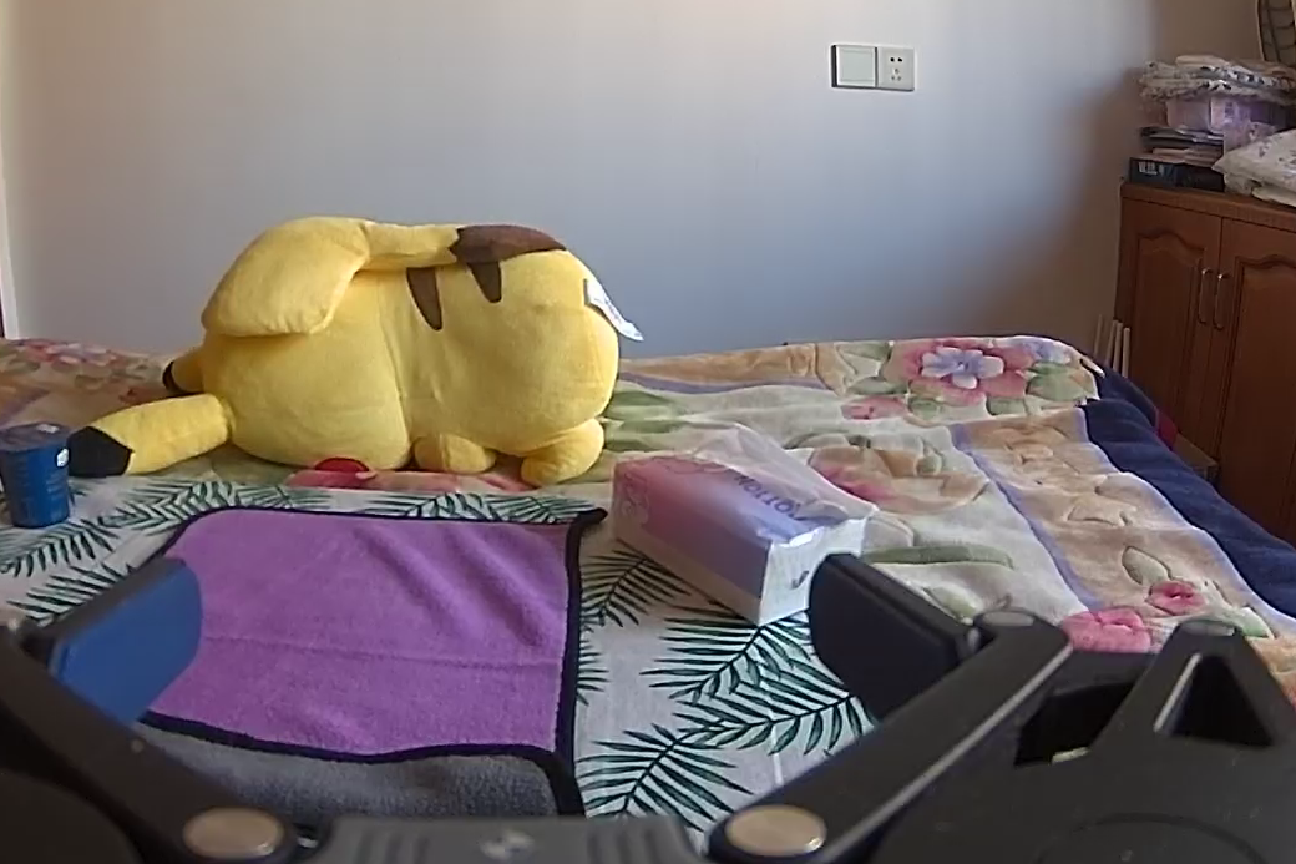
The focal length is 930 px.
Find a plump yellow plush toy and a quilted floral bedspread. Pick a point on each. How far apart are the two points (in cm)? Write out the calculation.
Plump yellow plush toy: at (445, 347), depth: about 81.5 cm
Quilted floral bedspread: at (992, 488), depth: about 72.9 cm
Offset in the image plane: about 49.7 cm
Depth offset = 81.5 - 72.9 = 8.6 cm
Distance = sqrt(offset in the image plane^2 + depth offset^2) = sqrt(49.7^2 + 8.6^2) = 50.4 cm
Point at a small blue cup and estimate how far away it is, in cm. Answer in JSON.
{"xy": [30, 454], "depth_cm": 62.0}
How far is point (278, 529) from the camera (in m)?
0.643
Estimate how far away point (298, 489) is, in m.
0.725
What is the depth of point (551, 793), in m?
0.338
